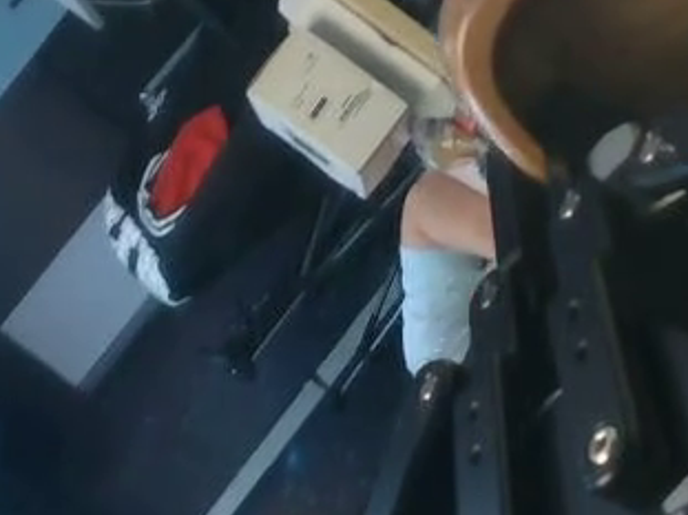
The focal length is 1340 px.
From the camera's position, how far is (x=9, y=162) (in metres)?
5.00

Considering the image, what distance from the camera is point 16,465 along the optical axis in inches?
195.43

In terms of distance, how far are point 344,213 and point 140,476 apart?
128.1cm

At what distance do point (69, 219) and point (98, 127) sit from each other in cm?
35.3

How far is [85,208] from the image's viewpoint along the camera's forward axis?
16.341 ft

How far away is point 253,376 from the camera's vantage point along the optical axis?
4873 millimetres

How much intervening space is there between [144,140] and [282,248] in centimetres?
188.3

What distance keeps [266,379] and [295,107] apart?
3522 millimetres

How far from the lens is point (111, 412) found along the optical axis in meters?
4.95

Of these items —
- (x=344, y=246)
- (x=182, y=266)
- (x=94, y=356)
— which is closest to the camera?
(x=182, y=266)

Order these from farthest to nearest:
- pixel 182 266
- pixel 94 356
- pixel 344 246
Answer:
pixel 94 356 > pixel 344 246 > pixel 182 266

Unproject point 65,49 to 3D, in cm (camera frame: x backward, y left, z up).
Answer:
(-498.1, 100.1, 74.4)

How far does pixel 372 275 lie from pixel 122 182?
1.71 m

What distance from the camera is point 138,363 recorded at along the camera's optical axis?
4.94 metres

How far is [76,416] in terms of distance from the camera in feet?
16.27

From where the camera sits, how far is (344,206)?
4.48 m

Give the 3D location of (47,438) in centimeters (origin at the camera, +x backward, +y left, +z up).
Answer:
(-496.3, 108.6, -66.7)

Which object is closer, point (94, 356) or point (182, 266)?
point (182, 266)

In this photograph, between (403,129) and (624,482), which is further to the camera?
(403,129)

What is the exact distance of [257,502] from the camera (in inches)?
190.98

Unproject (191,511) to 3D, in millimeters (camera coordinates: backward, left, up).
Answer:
(-4895, 558, -930)

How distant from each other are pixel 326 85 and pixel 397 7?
0.11 meters
